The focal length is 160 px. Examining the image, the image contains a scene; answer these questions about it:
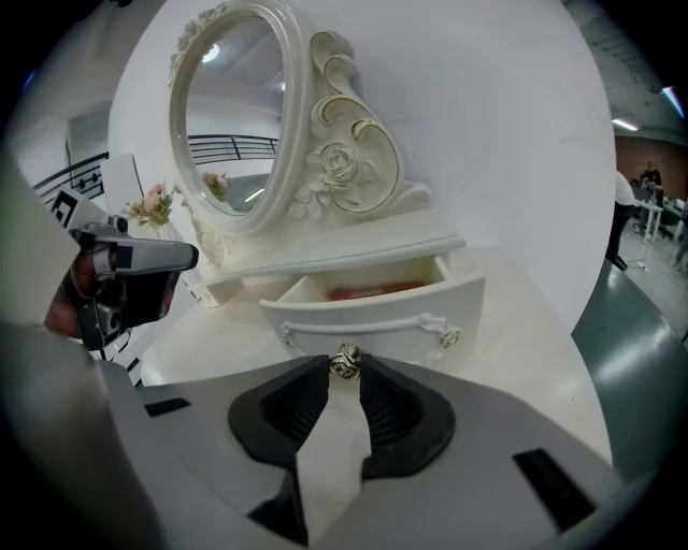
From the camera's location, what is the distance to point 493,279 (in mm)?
187

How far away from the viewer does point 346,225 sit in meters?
0.27

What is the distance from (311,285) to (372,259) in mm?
85

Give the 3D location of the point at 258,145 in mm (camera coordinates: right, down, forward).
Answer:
(-2234, -3342, 3248)

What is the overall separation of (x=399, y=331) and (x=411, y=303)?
0.067ft

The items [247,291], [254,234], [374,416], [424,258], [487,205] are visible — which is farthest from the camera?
[247,291]

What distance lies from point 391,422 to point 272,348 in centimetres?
20.3

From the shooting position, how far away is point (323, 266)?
16.5cm

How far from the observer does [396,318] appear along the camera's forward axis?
9.9 cm

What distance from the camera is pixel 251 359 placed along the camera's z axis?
0.21 meters

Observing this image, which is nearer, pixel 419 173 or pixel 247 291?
pixel 419 173

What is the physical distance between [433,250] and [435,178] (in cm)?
17.2

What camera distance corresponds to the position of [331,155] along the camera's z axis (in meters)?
0.20

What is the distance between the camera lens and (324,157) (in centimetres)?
20.8

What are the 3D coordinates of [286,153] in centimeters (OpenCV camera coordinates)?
(-9.5, -19.8, 21.9)

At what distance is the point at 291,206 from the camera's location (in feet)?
0.94

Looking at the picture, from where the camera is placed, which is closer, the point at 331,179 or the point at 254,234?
the point at 331,179

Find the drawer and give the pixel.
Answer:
[371, 318]
